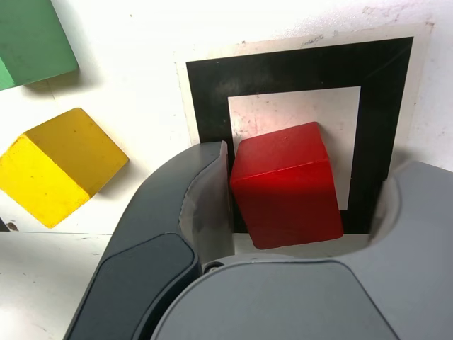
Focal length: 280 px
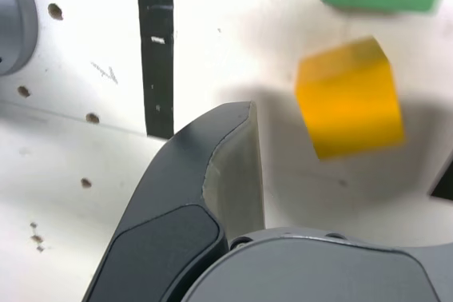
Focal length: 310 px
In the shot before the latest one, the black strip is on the right.
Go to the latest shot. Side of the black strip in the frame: left.
